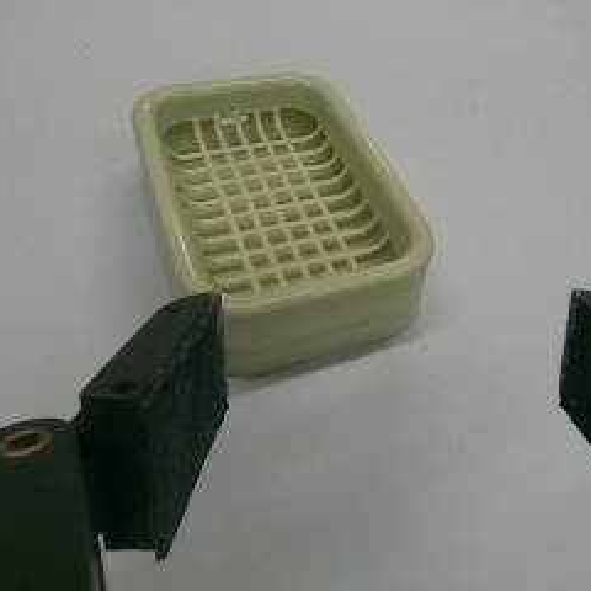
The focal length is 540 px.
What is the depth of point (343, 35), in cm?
32.9
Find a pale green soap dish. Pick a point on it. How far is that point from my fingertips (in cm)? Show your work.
Where the fingertips would meet: at (385, 331), depth ≈ 11.4 cm
Pale green soap dish: at (294, 227), depth ≈ 19.9 cm
Ahead = object depth - fingertip depth = 19.9 - 11.4 = 8.5 cm
Right of the fingertips ≈ -2.7 cm
Down from the fingertips ≈ -3.3 cm
Distance = √(ahead² + right² + down²) = √(8.5² + (-2.7)² + (-3.3)²) = 9.5 cm
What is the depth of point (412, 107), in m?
0.287
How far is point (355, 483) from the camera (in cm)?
15.8
